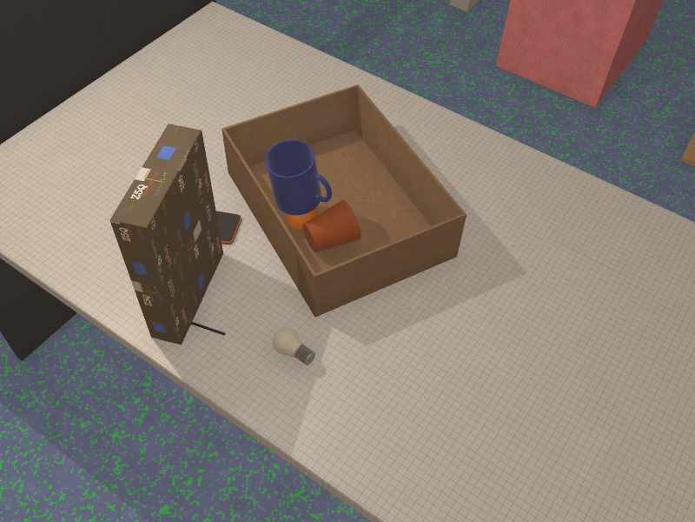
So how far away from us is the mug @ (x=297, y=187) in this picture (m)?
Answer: Approximately 1.28 m.
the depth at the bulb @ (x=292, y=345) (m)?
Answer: Somewhere near 1.20 m.
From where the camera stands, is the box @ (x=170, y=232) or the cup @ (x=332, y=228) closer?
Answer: Looks like the box.
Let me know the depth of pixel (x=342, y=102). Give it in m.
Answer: Somewhere near 1.50 m.
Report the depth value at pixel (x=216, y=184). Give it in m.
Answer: Close to 1.47 m.
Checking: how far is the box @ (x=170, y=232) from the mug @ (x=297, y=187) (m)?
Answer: Approximately 0.27 m.
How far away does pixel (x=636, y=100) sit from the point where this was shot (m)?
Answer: It's about 2.64 m away.
